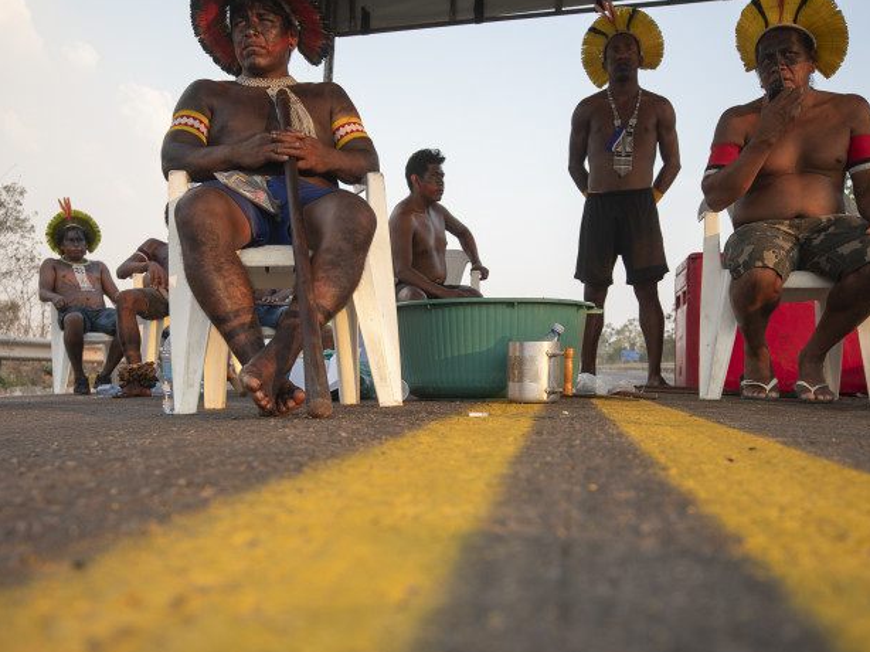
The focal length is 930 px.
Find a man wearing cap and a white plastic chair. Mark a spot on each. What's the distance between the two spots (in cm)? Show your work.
Man wearing cap: at (258, 162), depth ≈ 235.9 cm
White plastic chair: at (281, 272), depth ≈ 253.0 cm
Gap across the image ≈ 25.2 cm
Depth gap = 253.0 - 235.9 = 17.1 cm
Distance = √(gap across the image² + depth gap²) = √(25.2² + 17.1²) = 30.5 cm
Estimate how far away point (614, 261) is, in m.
3.994
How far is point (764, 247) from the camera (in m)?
2.970
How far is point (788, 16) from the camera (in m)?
3.129
